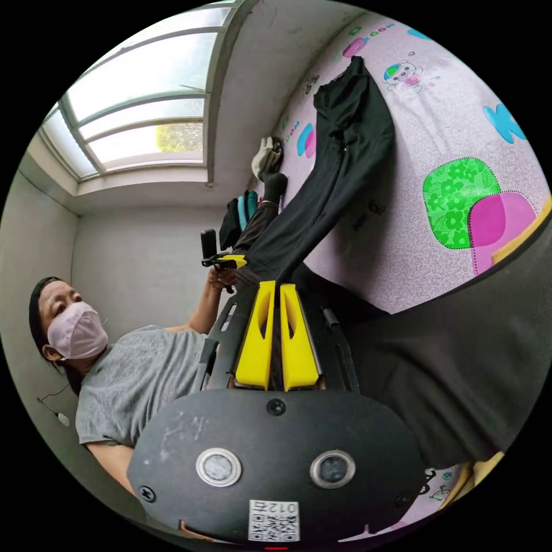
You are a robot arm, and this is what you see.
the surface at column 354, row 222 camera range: 34.7 cm
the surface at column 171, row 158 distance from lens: 129.9 cm
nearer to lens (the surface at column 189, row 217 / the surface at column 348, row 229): the surface at column 348, row 229
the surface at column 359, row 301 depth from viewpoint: 33.2 cm
